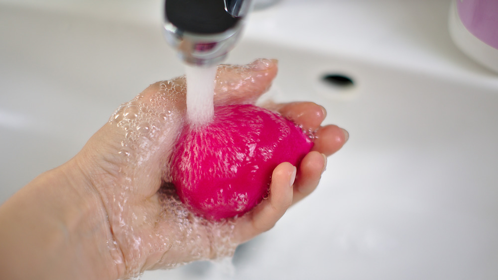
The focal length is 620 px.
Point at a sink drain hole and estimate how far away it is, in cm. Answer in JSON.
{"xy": [337, 80], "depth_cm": 40.3}
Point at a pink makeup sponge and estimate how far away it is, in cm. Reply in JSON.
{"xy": [233, 159], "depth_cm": 29.3}
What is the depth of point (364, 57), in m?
0.38
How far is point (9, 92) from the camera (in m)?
0.43
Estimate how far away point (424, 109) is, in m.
0.38
